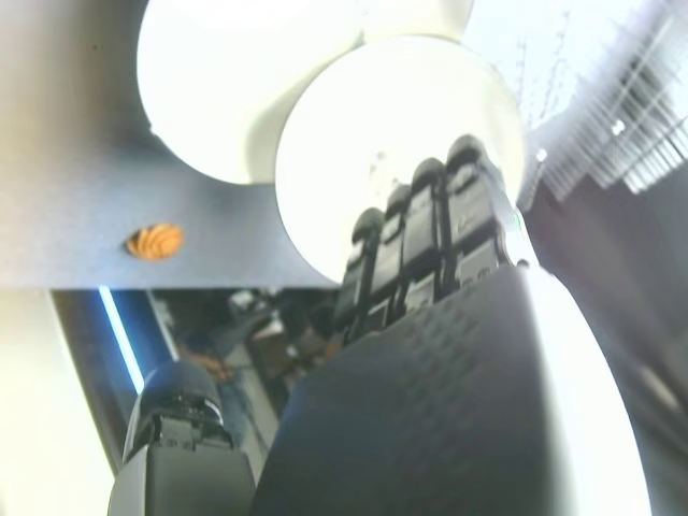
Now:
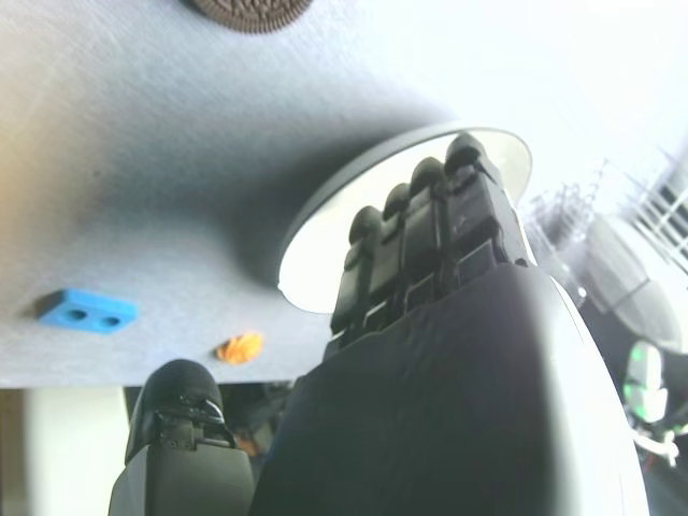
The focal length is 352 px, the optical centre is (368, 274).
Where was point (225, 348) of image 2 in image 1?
[135, 241]
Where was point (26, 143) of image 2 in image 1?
out of view
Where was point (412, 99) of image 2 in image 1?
out of view
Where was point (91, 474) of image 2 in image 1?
[33, 394]
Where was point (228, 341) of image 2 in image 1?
[137, 232]
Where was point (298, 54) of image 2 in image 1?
out of view
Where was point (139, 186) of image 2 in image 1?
out of view
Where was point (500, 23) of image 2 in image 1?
out of view
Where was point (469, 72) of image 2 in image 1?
out of view
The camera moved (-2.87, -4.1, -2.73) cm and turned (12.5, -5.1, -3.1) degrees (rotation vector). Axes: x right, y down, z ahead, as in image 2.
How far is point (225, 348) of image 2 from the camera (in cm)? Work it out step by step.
Match in image 1: (135, 241)
Lens distortion: small
Corrected for the turn = (135, 241) rotated by (-12.5, 5.1, 3.1) degrees = (178, 307)
Disparity in x = 178 - 225 = -47 px
Pixels from centre = 178 - 368 = -190 px
Depth = (focal length · move right - pixels from centre · move ahead) / disparity = (352 · (-2.87) - (-190) · (-2.73)) / (-47) = (-1010.24 - 518.7) / (-47) = -1528.94 / (-47) = 32.5 cm
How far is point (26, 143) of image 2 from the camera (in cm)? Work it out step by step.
Match in image 1: out of view, so can't triangulate
Depth ≈ 12.0 cm
